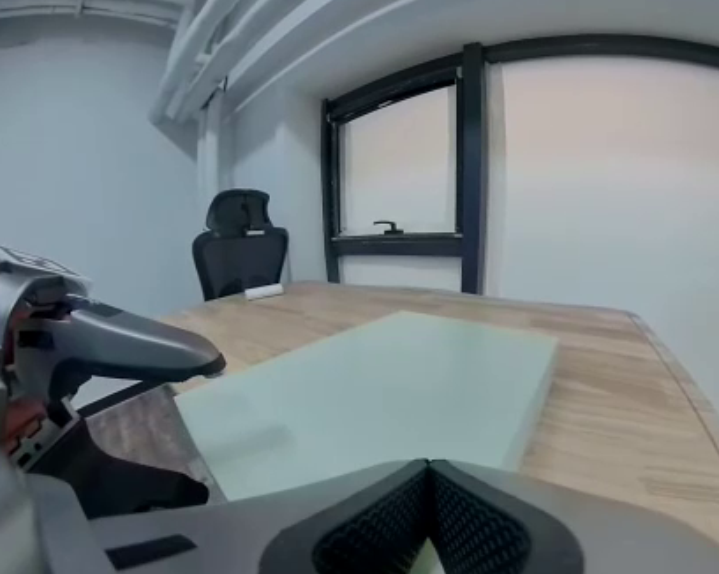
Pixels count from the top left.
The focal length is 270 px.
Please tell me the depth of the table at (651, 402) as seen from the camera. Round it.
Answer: It's roughly 17 cm from the lens.
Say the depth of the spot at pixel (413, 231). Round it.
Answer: 132 cm or so.
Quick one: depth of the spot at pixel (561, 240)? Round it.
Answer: About 84 cm from the camera.
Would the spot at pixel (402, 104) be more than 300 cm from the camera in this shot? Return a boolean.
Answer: False
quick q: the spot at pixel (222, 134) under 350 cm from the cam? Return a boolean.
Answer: True
